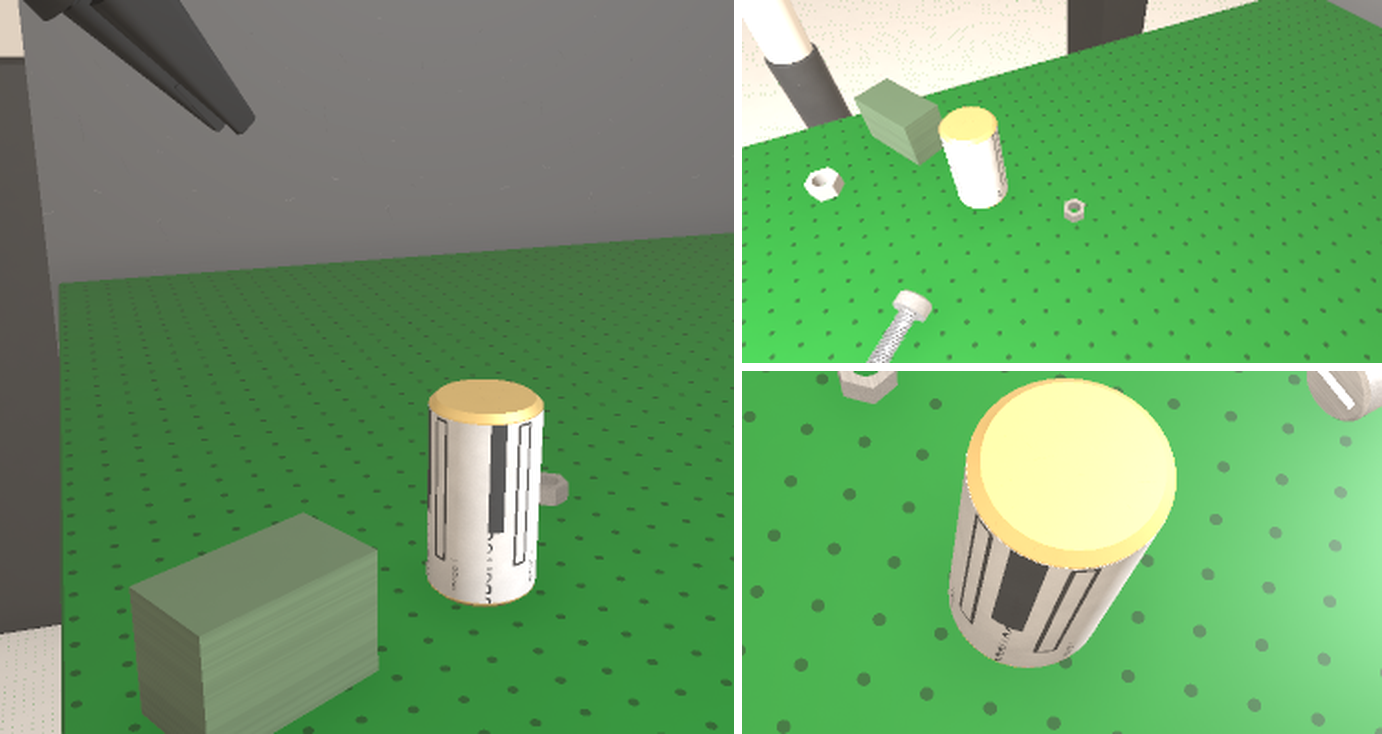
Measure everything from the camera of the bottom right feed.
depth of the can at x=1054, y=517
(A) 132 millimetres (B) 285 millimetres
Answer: B
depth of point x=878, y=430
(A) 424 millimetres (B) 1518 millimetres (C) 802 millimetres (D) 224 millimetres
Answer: A
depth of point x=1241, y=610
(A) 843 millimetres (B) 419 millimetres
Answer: B
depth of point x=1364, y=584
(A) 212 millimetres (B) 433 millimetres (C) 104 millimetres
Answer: B
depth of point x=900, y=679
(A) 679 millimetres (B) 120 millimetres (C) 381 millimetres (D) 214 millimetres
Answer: C
